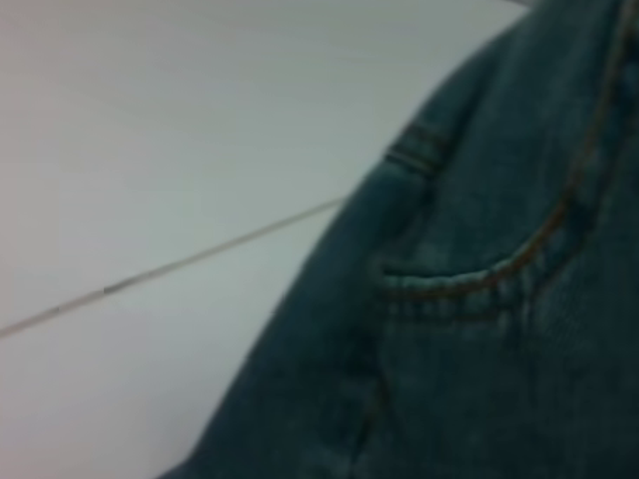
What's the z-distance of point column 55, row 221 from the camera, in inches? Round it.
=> That's 16in.
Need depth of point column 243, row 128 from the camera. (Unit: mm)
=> It's 493mm away.
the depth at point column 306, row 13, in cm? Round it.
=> Its depth is about 67cm.
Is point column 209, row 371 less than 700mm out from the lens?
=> Yep
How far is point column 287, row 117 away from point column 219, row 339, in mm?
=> Best guess: 207mm.
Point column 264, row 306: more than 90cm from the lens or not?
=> Nope
